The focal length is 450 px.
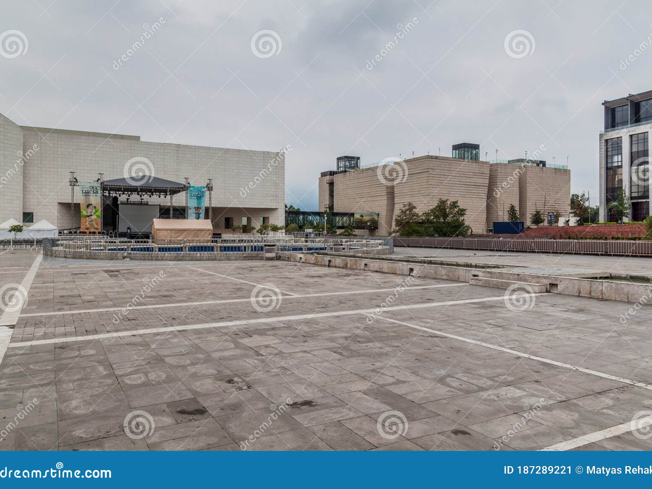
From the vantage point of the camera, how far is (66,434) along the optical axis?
3.83 meters

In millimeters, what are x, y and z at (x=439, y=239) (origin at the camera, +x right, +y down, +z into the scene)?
(11174, -538, 44036)

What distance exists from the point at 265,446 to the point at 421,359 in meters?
3.15

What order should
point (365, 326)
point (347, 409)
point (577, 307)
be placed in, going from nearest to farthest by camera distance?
point (347, 409), point (365, 326), point (577, 307)

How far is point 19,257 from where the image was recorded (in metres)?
29.6

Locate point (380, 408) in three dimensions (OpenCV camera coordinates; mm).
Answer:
(532, 1617, 4394)

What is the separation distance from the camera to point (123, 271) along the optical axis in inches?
764

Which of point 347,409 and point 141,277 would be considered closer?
point 347,409

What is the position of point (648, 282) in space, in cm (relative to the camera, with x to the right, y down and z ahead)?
(953, 111, 1314)

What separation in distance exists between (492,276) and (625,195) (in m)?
70.4

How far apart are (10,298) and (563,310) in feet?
44.4

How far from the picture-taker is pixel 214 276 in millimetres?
17270

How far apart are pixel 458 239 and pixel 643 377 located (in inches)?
1508

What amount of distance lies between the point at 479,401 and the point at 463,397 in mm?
168

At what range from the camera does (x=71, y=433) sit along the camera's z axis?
383cm

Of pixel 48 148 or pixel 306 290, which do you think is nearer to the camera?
pixel 306 290

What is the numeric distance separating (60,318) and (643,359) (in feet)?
33.1

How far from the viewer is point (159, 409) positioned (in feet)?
14.3

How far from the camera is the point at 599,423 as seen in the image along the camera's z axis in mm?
4031

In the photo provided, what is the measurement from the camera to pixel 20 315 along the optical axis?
30.3 feet

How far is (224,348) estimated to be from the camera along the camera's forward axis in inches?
267

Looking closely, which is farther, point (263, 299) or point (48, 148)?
point (48, 148)
